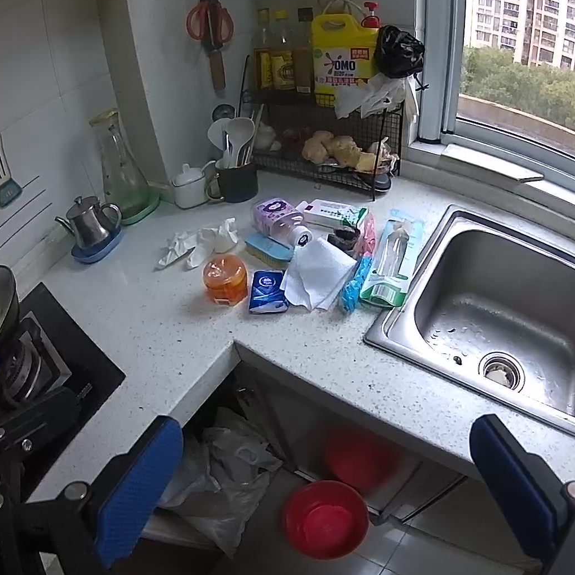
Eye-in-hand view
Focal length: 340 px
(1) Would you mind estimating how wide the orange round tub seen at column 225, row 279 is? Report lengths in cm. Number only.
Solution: 6.7
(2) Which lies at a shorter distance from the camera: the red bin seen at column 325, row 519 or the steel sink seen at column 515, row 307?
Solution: steel sink
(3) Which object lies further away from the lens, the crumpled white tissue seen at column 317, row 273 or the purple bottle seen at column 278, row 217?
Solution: purple bottle
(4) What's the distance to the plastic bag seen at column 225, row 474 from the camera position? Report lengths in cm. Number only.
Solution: 82.8
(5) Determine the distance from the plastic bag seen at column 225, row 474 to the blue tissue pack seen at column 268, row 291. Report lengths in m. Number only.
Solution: 0.627
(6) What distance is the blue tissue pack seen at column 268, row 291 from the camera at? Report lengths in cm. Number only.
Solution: 47.7
